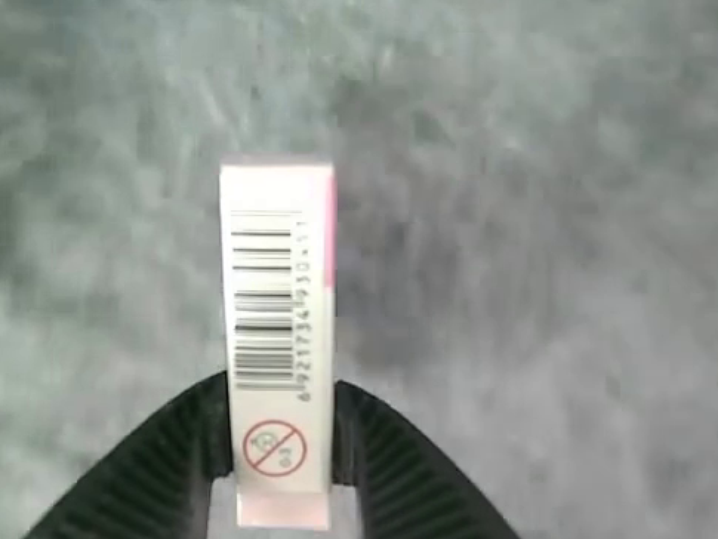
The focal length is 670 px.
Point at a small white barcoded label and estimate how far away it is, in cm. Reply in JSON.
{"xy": [279, 205], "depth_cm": 10.1}
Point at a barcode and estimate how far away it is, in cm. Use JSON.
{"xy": [259, 240], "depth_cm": 10.3}
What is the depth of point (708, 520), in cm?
16.6
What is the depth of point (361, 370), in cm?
14.9
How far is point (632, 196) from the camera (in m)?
0.129
